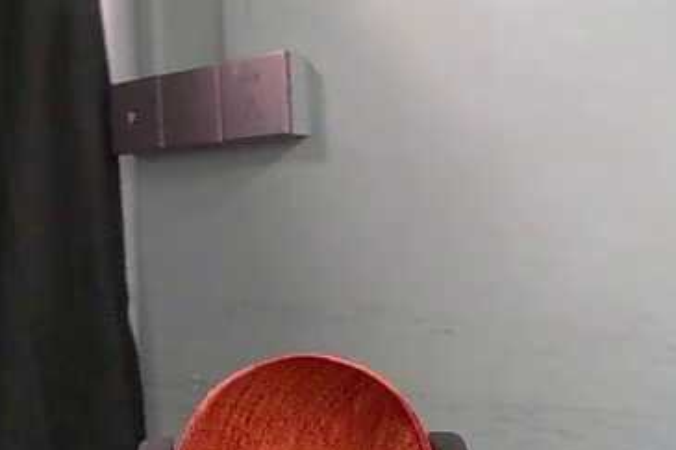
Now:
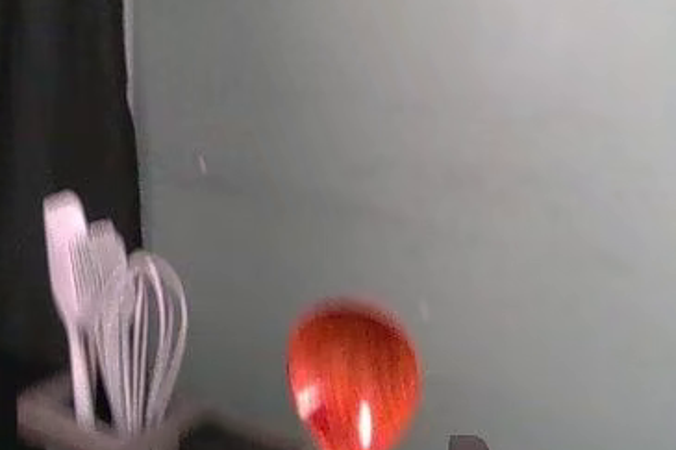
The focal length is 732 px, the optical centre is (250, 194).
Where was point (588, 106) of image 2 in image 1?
[653, 330]
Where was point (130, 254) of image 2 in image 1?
out of view
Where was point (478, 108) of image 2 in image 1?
[518, 332]
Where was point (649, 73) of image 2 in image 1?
out of view
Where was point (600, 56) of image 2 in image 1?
[660, 269]
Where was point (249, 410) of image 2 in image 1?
out of view
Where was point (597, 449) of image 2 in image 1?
out of view
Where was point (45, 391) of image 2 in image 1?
out of view
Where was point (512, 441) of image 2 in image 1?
out of view
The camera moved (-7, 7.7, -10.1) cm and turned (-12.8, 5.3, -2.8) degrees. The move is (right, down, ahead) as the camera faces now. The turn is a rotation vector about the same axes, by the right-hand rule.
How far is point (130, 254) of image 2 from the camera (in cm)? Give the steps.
Same point in image 1: out of view, so can't triangulate
Depth by eye ≈ 104.3 cm
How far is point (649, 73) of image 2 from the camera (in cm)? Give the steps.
Same point in image 1: out of view, so can't triangulate
Depth by eye ≈ 69.6 cm
